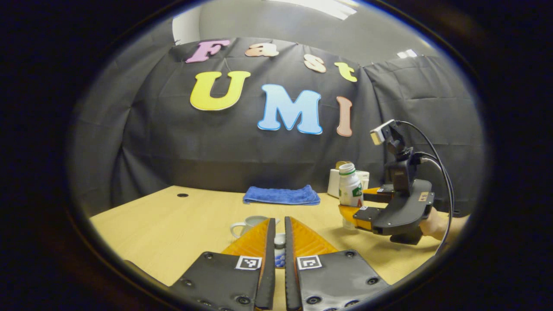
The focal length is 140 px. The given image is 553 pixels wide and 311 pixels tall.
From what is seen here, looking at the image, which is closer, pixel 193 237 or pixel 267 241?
pixel 267 241

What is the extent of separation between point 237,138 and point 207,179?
0.999 feet

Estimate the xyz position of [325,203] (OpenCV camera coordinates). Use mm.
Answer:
(237, 240, 605)

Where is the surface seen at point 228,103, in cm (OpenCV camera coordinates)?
(-26.7, -34.7, 67.4)

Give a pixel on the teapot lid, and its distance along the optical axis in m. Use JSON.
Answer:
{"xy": [280, 239], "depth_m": 0.096}

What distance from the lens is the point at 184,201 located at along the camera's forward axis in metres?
0.486

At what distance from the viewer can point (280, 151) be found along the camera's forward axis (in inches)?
28.91

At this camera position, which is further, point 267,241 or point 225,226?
point 225,226

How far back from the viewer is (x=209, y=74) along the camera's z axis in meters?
0.658

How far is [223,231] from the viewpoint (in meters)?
0.328

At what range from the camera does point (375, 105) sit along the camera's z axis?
2.678 feet

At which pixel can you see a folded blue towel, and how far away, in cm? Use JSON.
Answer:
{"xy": [281, 195], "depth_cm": 64.4}

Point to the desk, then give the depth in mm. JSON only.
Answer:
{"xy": [173, 224], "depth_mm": 288}

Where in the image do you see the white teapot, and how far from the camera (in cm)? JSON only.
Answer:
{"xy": [246, 224], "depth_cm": 28.2}

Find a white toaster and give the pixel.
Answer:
(362, 177)

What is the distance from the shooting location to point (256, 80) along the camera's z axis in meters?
0.730

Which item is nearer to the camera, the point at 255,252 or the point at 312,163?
the point at 255,252

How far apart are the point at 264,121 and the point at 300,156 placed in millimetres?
293

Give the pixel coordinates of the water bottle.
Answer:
(349, 190)

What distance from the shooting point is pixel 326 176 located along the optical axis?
798mm

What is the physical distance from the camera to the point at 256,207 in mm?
545

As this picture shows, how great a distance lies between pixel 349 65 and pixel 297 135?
1013mm

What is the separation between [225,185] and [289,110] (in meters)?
0.594
